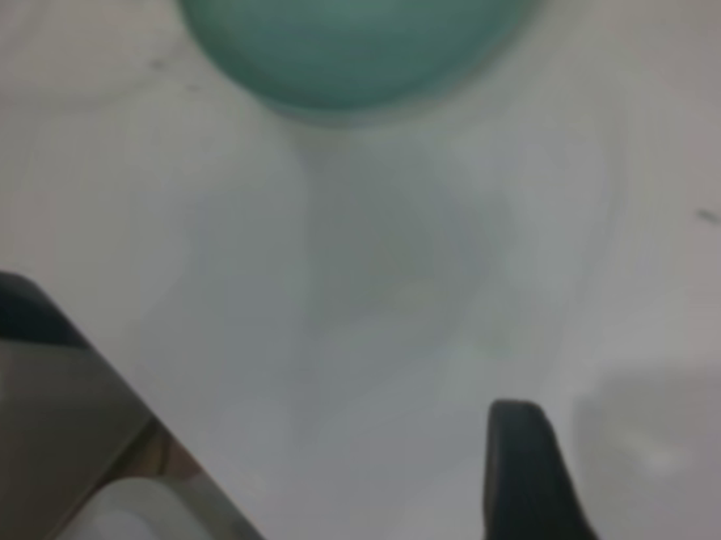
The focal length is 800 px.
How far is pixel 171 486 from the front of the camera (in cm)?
72.6

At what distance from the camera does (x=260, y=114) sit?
41.9 cm

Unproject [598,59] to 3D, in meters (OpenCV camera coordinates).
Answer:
(0.110, -0.097, 0.373)

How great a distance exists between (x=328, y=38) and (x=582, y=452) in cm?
23.7

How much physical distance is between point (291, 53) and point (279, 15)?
25 mm

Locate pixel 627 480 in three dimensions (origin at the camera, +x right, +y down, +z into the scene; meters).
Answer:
(0.109, 0.087, 0.334)

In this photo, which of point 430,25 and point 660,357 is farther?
point 430,25

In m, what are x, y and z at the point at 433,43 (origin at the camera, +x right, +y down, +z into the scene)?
(0.036, -0.112, 0.396)

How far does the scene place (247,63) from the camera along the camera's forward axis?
1.368 feet

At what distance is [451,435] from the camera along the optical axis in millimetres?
358

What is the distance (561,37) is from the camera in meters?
0.380

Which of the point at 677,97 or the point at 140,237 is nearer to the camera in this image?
the point at 677,97

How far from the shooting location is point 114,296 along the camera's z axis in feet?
1.387

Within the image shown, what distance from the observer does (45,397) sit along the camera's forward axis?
103.1 centimetres

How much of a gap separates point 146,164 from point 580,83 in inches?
9.01

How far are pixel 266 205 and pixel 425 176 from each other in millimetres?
83

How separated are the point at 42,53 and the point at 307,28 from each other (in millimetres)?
168

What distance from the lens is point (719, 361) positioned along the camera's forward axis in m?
0.333

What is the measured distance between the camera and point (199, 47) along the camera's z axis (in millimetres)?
418

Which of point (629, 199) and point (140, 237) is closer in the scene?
point (629, 199)

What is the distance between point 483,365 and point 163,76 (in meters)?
0.237
